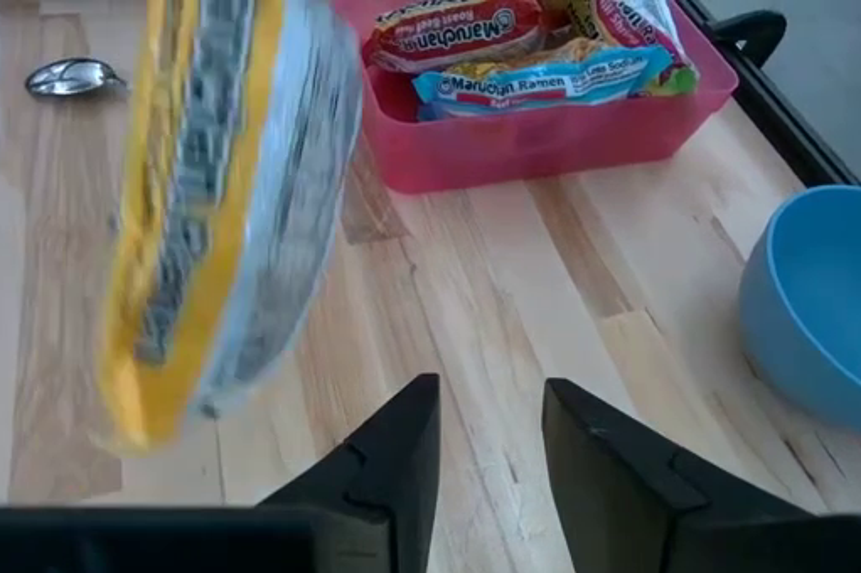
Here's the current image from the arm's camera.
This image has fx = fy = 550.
Should you shift left or right to be lined up with the metal spoon near <69, 76>?
A. left
B. right
A
how much distance between gripper fingers and the small teal container near <860, 289>
A. 24.9 cm
B. 12.7 cm
C. 17.7 cm
D. 34.8 cm
D
Report the distance the metal spoon near <69, 76> lies ahead of the fingertips along the gripper's heading.
A. 30.0 cm
B. 16.1 cm
C. 55.9 cm
A
In the tool frame, what's the up-or-down component of the offset to the metal spoon near <69, 76> from the tool axis?
A. up: 7.1 cm
B. down: 7.1 cm
A
